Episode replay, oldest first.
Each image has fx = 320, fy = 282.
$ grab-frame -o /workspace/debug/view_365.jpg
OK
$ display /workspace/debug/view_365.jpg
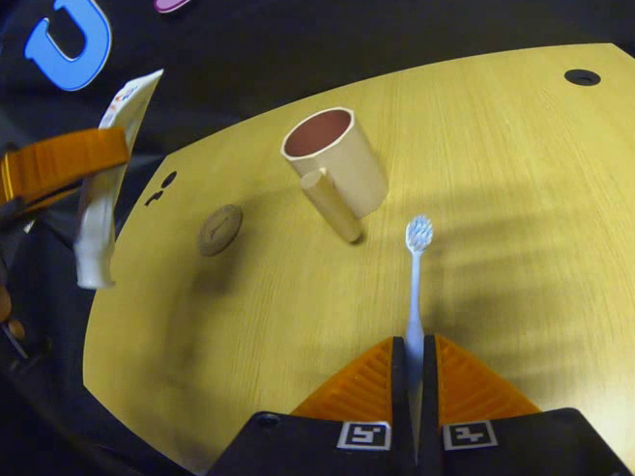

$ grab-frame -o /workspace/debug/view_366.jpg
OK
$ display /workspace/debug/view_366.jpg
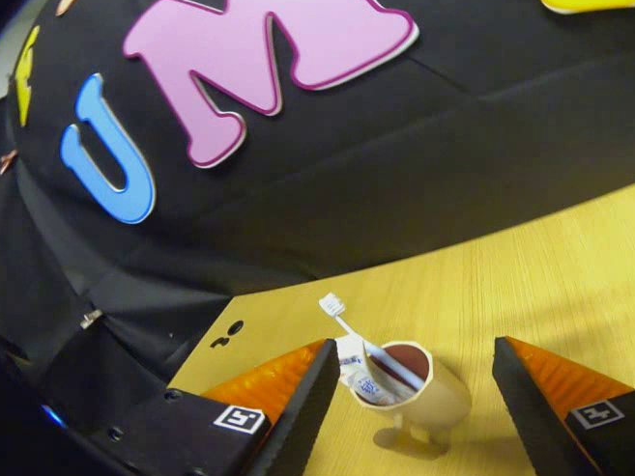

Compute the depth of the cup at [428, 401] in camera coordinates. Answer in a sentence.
The depth at the cup at [428, 401] is 20 cm.
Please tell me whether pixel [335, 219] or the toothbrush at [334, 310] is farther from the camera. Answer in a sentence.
Of pixel [335, 219] and the toothbrush at [334, 310], the more distant from the viewpoint is pixel [335, 219].
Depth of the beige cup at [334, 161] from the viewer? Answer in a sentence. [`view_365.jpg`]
Judging by eye, the beige cup at [334, 161] is 27 cm from the camera.
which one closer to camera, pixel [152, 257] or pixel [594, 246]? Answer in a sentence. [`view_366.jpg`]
In the comparison between pixel [152, 257] and pixel [594, 246], the closer to the camera is pixel [594, 246].
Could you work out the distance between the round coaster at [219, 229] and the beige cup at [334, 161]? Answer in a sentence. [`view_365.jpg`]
The segment joining the round coaster at [219, 229] and the beige cup at [334, 161] has a length of 27 cm.
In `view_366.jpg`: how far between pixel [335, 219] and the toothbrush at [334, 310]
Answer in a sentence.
The straight-line distance between pixel [335, 219] and the toothbrush at [334, 310] is 25 cm.
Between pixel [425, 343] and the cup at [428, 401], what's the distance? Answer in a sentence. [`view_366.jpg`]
The direct distance between pixel [425, 343] and the cup at [428, 401] works out to 16 cm.
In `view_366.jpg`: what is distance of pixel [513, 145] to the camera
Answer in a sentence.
Pixel [513, 145] has a depth from the camera of 30 cm.
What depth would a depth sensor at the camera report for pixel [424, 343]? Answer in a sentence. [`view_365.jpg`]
Pixel [424, 343] sits 13 cm from the camera.
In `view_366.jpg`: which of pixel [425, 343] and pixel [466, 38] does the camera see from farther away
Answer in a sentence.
Given pixel [425, 343] and pixel [466, 38], the farther one from the lens is pixel [425, 343].
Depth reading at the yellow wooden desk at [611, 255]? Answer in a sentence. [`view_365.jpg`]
The yellow wooden desk at [611, 255] appears at a camera distance of 17 cm.
